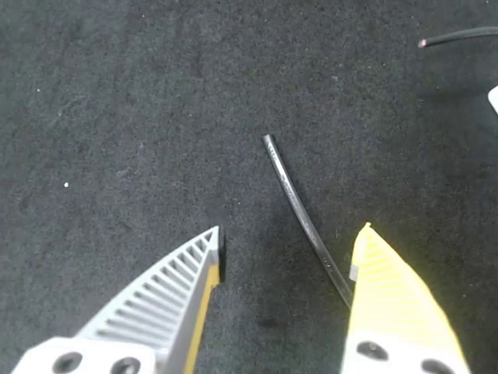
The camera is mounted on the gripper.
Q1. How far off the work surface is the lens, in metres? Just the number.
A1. 0.162

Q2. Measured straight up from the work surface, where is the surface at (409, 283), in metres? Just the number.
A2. 0.054

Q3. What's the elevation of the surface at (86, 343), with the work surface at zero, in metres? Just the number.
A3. 0.085

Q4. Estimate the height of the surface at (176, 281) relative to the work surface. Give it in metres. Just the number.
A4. 0.060

